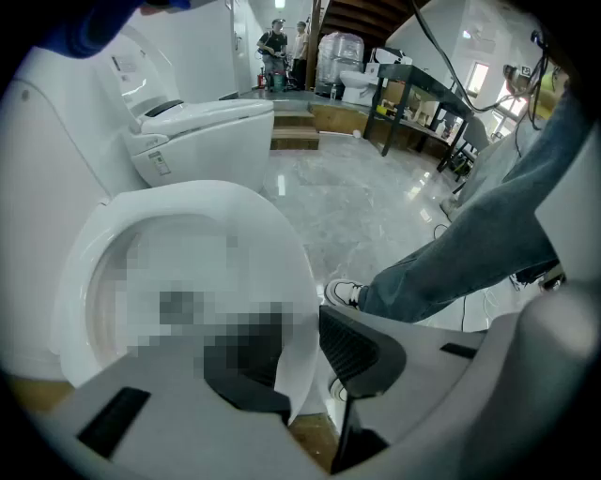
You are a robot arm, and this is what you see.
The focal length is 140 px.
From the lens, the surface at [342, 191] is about 81.9 cm away.
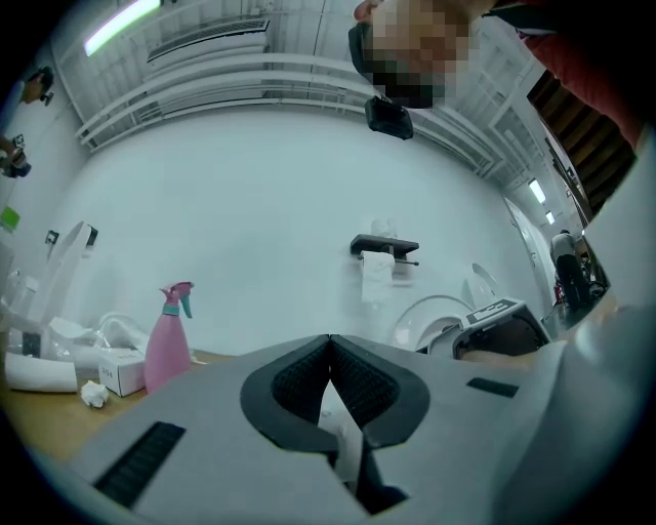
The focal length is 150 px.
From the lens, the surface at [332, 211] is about 73.6 cm away.
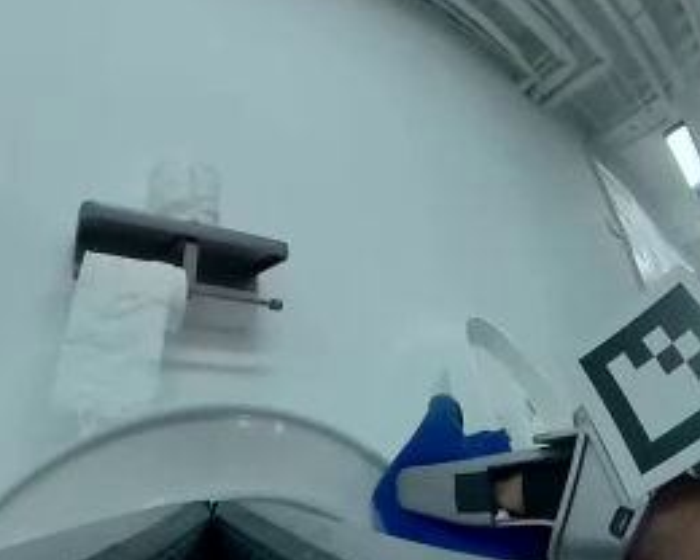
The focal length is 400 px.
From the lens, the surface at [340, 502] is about 24.7 cm away.
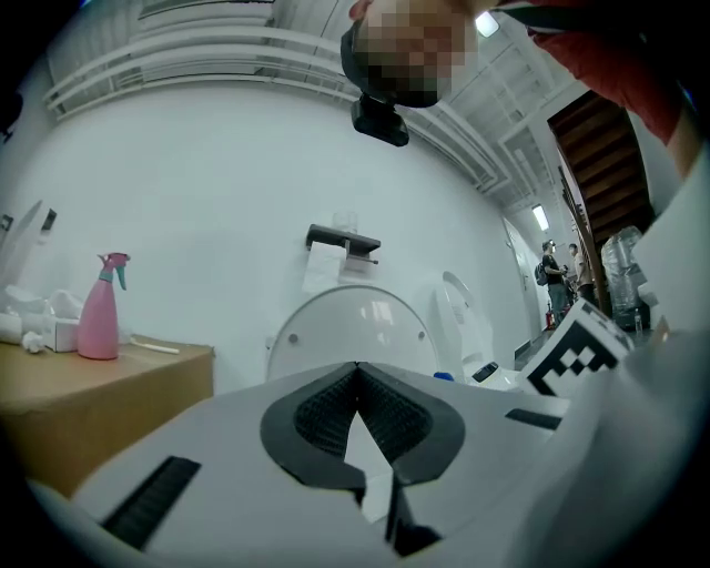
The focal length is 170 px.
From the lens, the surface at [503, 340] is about 121.7 cm away.
